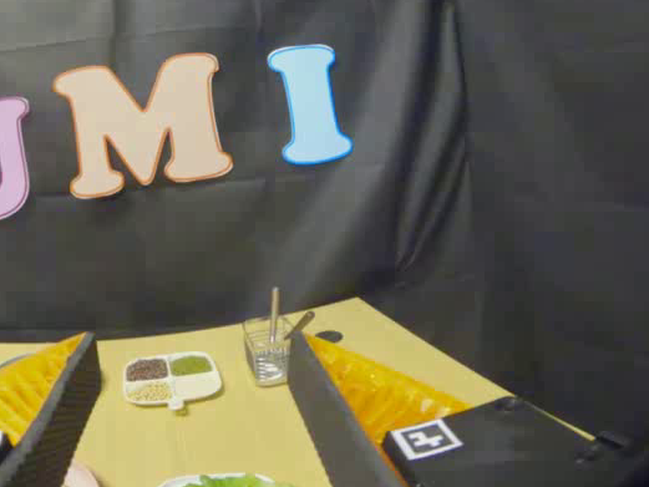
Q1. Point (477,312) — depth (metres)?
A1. 1.217 m

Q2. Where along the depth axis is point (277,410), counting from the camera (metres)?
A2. 0.583 m

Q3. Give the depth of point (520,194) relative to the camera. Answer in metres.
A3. 1.009 m

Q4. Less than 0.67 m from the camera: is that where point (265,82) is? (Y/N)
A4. N

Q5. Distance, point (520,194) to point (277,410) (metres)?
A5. 0.837 m

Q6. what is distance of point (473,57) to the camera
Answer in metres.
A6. 0.977 m

